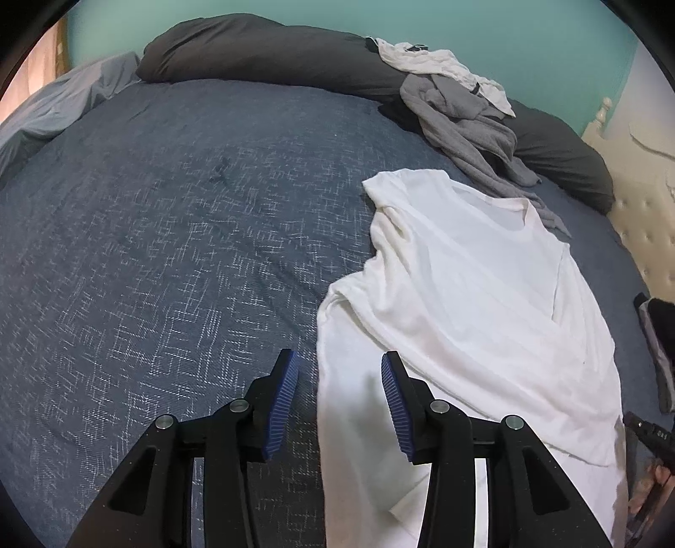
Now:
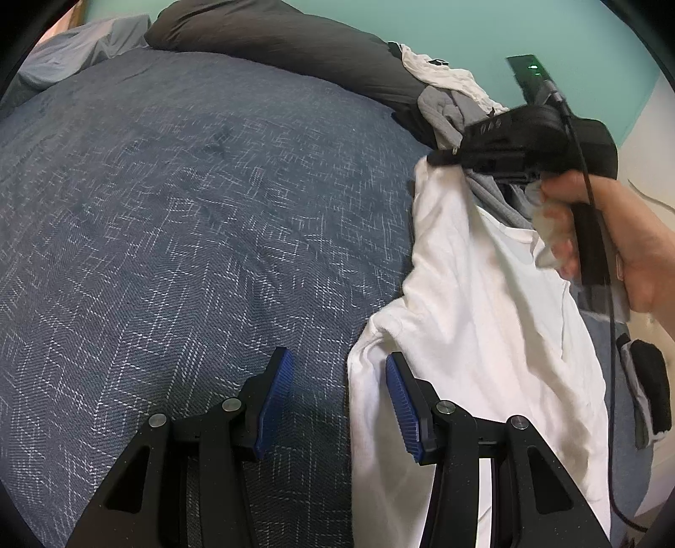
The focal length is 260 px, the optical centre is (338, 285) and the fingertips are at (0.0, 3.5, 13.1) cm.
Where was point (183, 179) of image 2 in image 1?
[197, 208]
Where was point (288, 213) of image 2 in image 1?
[277, 220]
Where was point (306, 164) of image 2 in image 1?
[292, 177]
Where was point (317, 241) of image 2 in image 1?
[298, 238]
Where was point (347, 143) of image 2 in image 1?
[327, 150]
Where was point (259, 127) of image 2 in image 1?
[251, 152]
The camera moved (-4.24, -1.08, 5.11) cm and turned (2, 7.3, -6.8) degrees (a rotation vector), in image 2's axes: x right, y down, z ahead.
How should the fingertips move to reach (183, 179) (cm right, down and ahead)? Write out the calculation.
Same point in image 1: (197, 208)
Lens distortion: too large to triangulate
Depth ~ 13.6 cm
Right of the camera ~ -10.0 cm
Down from the camera ~ -6.9 cm
Offset = (right, down, depth) - fingertips = (-10.0, -6.9, 13.6) - (0.0, 3.5, 13.1) = (-10.0, -10.4, 0.5) cm
Between the fingers? no
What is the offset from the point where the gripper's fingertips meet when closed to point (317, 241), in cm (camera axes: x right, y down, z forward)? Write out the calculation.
Same point in image 1: (298, 238)
Lens distortion: small
Corrected for the turn = (298, 238) rotated by (-2, -7.3, 6.8) degrees = (269, 240)
Shift in x = 269 - 317 = -48 px
Pixels from centre = 269 - 338 = -69 px
Depth = (focal length * move right - pixels from centre * move ahead) / shift = (260 * (-4.24) - (-69) * 5.11) / (-48) = (-1102.4 - (-352.59)) / (-48) = -749.81 / (-48) = 15.6 cm
Right of the camera = (x - centre x) * depth / focal length = (317 - 338) * 15.6 / 260 = -1.3 cm
Down from the camera = (y - centre y) * depth / focal length = (241 - 285) * 15.6 / 260 = -2.6 cm
Offset = (right, down, depth) - fingertips = (-1.3, -2.6, 15.6) - (0.0, 3.5, 13.1) = (-1.3, -6.1, 2.5) cm
Between the fingers? no
